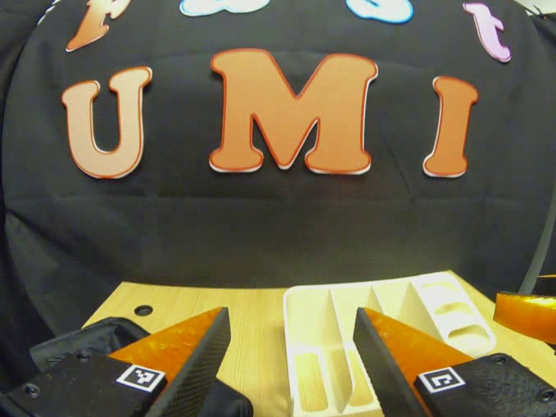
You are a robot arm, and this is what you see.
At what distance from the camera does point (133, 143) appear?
I'd estimate 56.0 cm.
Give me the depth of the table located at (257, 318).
It's 60.2 cm away.
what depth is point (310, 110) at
Point (310, 110) sits about 52.6 cm away.
